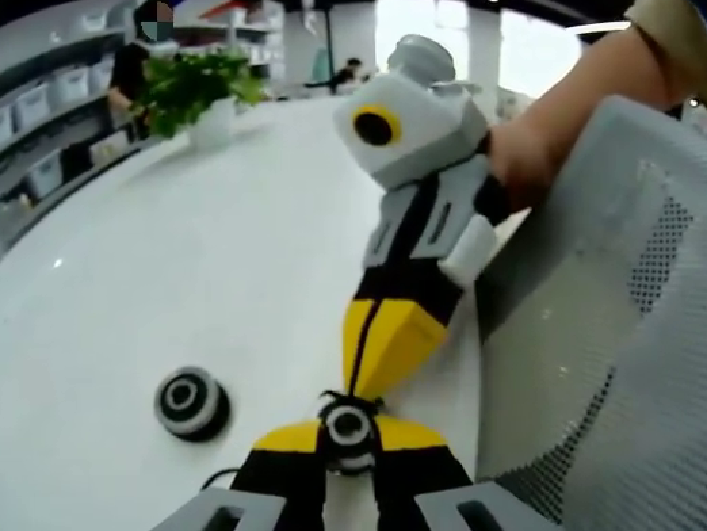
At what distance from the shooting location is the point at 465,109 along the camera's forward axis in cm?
12.4

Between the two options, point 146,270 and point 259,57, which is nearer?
point 146,270

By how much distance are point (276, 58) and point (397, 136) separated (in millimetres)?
4429

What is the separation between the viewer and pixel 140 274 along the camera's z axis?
24.4 centimetres

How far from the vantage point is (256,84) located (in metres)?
0.624

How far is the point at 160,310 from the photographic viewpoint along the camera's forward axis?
20.3 cm

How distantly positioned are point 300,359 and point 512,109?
16.748 ft

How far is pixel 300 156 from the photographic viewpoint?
0.498 metres

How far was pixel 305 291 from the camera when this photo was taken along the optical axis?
21.6 cm

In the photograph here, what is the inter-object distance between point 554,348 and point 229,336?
0.219 metres

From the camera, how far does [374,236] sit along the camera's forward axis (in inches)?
6.94

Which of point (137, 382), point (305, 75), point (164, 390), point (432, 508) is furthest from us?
point (305, 75)

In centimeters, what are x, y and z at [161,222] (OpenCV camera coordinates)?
(-26.3, -6.4, 33.2)

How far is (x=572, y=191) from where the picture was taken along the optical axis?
0.495ft

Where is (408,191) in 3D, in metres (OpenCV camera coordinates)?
(0.034, -0.046, 0.172)

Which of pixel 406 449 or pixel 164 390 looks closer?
pixel 406 449

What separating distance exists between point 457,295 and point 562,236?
114 millimetres
